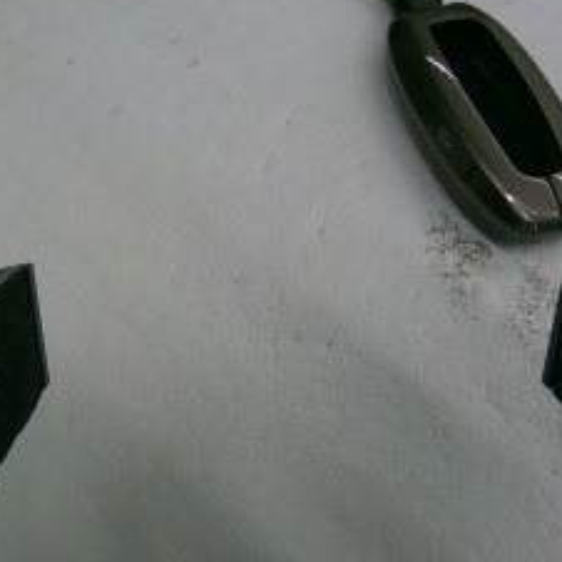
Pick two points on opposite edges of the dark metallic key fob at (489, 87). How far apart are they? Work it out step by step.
Real size ≈ 3.9 cm
Endpoints: (414, 125), (536, 64)
Apparent size = √((536 - 414)² + (125 - 64)²) = 136 px
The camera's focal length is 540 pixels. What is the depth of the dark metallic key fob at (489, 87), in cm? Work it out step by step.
Depth = focal length × real size / apparent size = 540 × 3.9 / 136 = 15.5 cm
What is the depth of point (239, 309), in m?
0.139
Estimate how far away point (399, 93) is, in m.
0.170
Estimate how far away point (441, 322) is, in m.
0.134
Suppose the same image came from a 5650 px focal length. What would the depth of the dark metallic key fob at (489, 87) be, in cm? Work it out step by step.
Depth = focal length × real size / apparent size = 5650 × 3.9 / 136 = 162.0 cm
